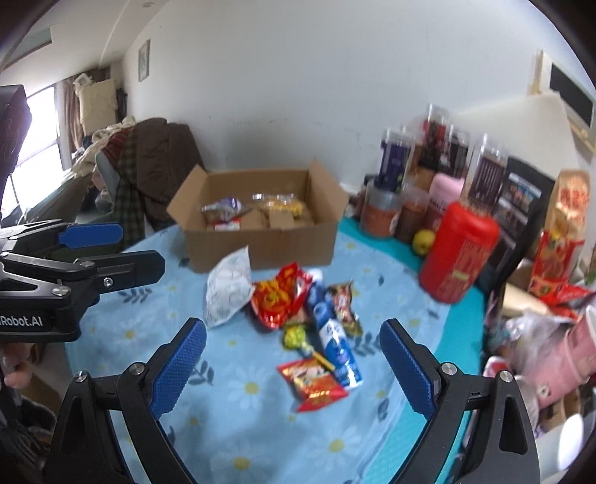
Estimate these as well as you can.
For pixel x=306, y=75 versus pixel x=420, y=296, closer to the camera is pixel x=420, y=296.
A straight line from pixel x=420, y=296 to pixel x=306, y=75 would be 691 mm long.
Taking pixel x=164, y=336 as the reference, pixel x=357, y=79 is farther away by 222 mm.
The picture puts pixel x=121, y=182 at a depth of 641 mm.
